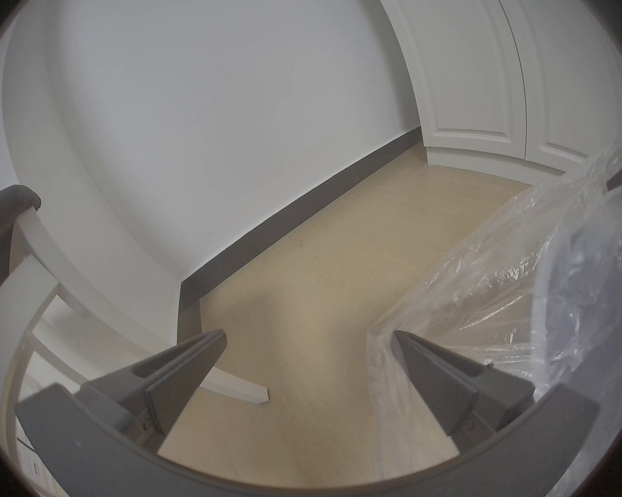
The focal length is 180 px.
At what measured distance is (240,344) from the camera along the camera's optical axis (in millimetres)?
393

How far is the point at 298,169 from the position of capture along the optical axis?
24.12 inches

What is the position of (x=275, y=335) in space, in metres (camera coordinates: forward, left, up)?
(0.381, 0.079, -0.195)

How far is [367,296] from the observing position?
1.219 feet

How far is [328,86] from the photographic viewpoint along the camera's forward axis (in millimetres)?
532

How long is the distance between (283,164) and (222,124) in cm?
23.2

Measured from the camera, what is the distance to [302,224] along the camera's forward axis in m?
0.691

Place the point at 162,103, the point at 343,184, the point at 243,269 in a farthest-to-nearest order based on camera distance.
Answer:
the point at 343,184 > the point at 243,269 > the point at 162,103

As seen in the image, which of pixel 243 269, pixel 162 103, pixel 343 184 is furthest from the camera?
pixel 343 184

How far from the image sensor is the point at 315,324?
1.208ft

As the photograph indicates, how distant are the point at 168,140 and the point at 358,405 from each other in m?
0.721

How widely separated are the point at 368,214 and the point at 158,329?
657 mm

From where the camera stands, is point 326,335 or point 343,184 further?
point 343,184

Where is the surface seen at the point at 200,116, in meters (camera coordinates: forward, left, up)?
(0.386, 0.305, 0.367)

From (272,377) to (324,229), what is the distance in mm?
451

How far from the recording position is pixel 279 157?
0.559m

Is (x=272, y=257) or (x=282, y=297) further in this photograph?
(x=272, y=257)

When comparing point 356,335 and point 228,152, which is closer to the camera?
point 356,335

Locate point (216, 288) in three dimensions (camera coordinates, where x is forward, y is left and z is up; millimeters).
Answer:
(591, 331, -144)

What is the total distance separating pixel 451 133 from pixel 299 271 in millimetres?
738

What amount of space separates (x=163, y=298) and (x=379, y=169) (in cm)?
98.1

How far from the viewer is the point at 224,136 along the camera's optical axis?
446mm

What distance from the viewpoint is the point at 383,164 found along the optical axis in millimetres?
819
